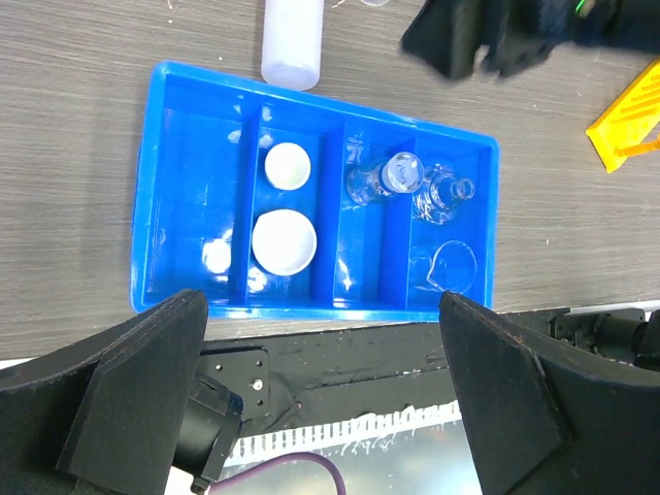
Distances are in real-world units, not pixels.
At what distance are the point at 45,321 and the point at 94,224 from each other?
3.70 inches

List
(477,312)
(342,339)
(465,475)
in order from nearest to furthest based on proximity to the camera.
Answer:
(477,312), (342,339), (465,475)

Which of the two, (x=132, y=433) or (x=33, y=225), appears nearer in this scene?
(x=132, y=433)

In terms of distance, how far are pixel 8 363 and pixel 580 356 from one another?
0.42m

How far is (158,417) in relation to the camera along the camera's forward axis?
0.354ft

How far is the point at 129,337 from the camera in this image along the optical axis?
0.315 ft

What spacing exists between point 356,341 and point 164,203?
25.2 centimetres

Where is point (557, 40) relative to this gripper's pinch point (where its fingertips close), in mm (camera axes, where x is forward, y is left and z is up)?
(68, -126, 132)

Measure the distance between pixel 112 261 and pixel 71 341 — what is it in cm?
7.9

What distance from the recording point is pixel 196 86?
1.094 feet

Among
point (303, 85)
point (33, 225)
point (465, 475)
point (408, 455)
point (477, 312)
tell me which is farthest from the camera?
point (465, 475)

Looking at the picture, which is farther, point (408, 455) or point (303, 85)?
point (408, 455)

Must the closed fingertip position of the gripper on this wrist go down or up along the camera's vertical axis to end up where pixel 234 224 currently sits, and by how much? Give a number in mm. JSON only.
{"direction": "up", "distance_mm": 44}

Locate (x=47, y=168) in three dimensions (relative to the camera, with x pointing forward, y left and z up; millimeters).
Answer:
(354, 250, 72)

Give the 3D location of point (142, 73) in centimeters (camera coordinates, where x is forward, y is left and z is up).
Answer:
(38.2, 17.9, 16.8)

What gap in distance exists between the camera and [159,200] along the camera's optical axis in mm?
384

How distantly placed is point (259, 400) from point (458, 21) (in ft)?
1.23

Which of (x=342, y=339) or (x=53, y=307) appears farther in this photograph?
(x=342, y=339)

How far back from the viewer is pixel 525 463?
0.09m

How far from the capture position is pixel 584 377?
69 mm

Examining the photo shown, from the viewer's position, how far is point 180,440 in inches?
10.16

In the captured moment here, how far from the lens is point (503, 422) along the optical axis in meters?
0.10

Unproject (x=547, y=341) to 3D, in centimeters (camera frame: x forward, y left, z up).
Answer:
(9.5, -5.1, -2.2)

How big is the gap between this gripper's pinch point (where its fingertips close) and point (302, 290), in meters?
0.29

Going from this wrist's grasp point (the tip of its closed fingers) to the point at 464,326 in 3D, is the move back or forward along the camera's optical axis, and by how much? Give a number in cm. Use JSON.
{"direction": "back", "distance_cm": 2.5}

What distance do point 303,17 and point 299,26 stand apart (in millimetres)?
11

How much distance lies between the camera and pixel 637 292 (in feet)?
2.12
